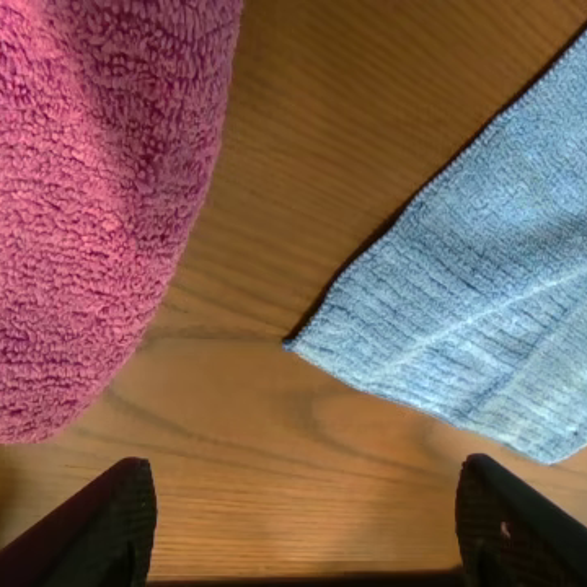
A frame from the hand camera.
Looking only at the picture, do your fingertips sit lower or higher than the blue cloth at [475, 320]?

lower

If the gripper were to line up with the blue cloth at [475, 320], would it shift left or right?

right

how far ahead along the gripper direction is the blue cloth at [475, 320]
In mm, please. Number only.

181

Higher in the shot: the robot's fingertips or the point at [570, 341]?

the point at [570, 341]

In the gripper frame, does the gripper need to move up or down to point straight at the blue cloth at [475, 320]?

down

